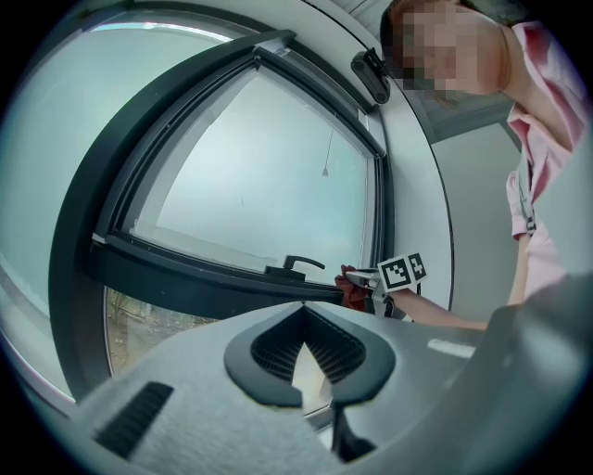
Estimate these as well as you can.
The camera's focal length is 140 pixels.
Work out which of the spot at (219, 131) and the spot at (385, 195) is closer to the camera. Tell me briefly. Going with the spot at (219, 131).
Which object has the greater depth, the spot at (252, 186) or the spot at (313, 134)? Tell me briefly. The spot at (313, 134) sits farther back.
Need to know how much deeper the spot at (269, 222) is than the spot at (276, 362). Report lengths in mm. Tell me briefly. Something like 311 millimeters.
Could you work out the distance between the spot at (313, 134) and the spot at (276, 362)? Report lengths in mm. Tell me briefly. Best guess: 677 millimeters.
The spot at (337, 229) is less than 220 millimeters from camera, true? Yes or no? No.
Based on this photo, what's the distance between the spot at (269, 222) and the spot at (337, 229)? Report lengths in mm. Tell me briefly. About 279 millimeters, straight-line.
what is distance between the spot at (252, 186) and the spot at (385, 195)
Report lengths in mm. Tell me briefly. Best guess: 640 millimeters.
